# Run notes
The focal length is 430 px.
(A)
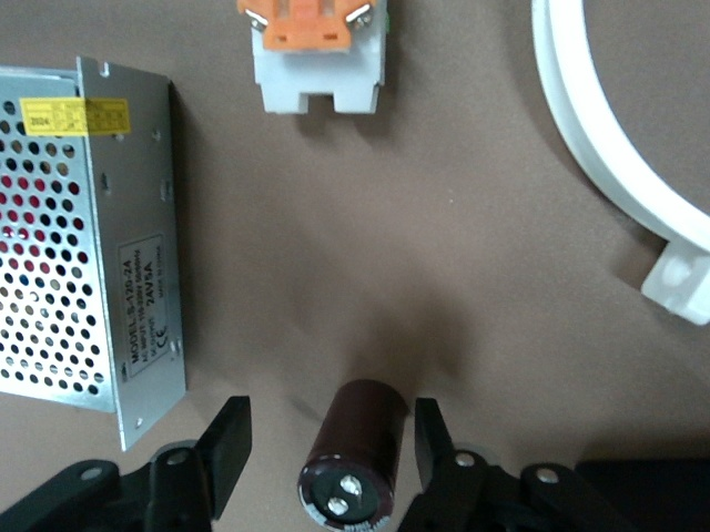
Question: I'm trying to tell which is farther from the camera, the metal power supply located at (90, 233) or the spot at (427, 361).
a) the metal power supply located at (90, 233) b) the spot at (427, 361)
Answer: b

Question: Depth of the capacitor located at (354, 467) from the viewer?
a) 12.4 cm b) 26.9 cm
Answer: a

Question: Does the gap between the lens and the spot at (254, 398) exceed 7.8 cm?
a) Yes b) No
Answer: a

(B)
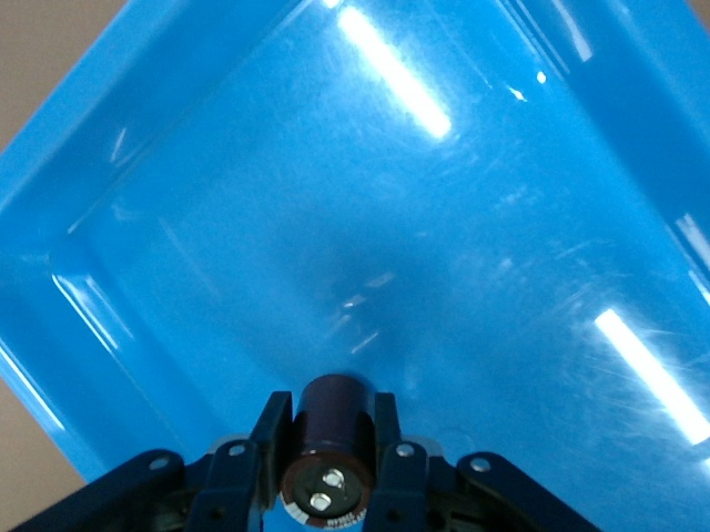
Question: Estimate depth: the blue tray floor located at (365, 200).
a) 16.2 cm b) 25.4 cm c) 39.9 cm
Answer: a

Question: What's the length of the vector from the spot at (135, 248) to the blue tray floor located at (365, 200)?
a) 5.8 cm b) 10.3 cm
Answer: b

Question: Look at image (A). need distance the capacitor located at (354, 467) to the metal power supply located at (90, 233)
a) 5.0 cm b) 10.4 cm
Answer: b

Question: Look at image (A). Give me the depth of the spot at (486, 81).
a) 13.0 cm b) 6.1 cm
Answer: a

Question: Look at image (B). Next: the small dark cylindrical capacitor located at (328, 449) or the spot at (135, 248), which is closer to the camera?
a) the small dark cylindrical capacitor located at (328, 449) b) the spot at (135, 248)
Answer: a

